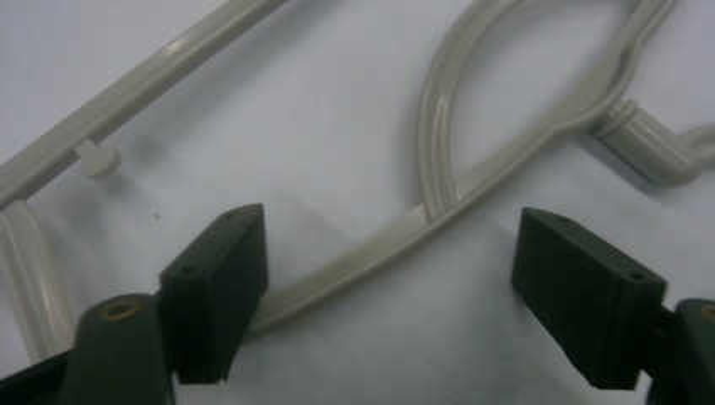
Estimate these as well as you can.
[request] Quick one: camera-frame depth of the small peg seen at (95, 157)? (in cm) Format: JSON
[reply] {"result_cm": 10.8}
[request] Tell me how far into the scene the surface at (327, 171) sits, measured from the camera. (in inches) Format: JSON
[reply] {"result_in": 4.5}
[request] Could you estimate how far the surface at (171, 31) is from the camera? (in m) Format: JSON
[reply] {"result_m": 0.131}
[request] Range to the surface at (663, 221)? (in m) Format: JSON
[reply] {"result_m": 0.106}
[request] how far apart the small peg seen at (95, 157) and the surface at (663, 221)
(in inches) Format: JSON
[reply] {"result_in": 6.6}
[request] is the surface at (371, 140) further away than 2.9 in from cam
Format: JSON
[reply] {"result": true}
